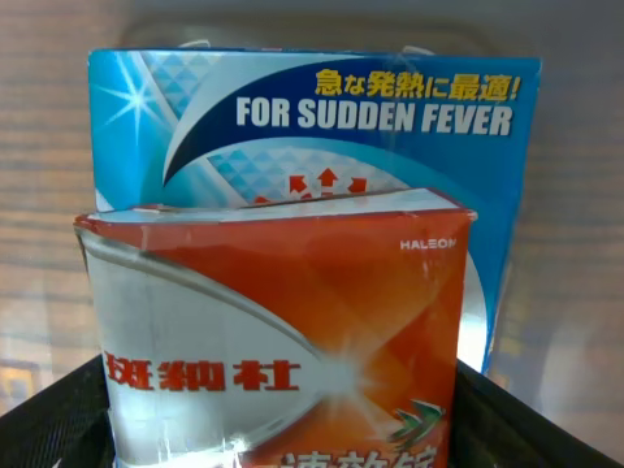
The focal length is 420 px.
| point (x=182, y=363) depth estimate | 7 cm |
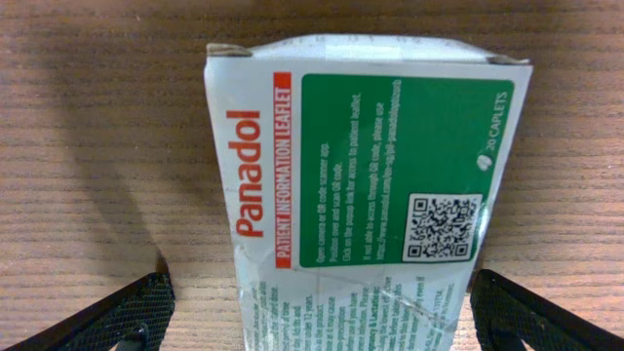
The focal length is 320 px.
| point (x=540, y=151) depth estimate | 9 cm |
